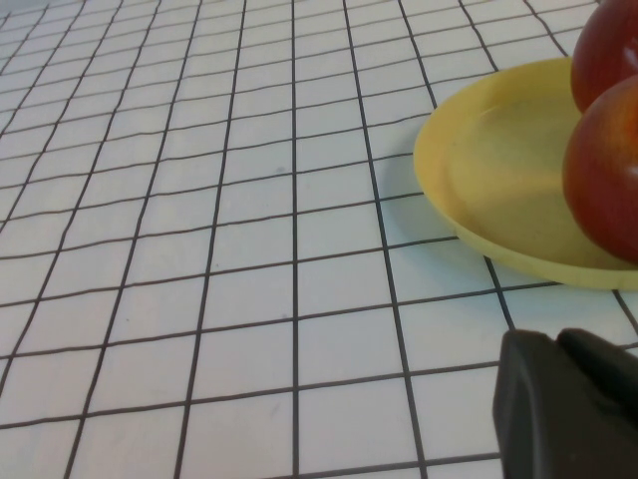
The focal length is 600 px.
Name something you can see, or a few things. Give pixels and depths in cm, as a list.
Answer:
- yellow plate (498, 170): 34.1 cm

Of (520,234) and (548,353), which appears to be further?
(520,234)

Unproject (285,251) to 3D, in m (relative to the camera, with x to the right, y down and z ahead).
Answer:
(-0.016, 0.003, 0.334)

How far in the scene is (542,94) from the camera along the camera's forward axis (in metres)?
0.38

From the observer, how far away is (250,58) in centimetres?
51.9

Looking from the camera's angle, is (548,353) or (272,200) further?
(272,200)

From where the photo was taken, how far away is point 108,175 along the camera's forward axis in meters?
0.43

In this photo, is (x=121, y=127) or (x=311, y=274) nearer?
(x=311, y=274)

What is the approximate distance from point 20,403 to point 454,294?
21.7 cm

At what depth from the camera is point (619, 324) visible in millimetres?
257

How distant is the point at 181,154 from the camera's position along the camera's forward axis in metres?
0.43

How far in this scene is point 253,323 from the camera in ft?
0.99

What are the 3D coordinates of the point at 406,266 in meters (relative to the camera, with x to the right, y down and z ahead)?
(0.046, 0.010, 0.306)

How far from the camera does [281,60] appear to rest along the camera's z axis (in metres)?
0.50

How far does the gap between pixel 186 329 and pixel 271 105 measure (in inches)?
8.31

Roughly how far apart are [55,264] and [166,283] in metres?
0.08

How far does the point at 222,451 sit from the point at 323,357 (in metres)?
0.06

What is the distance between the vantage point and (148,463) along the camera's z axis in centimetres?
25.8
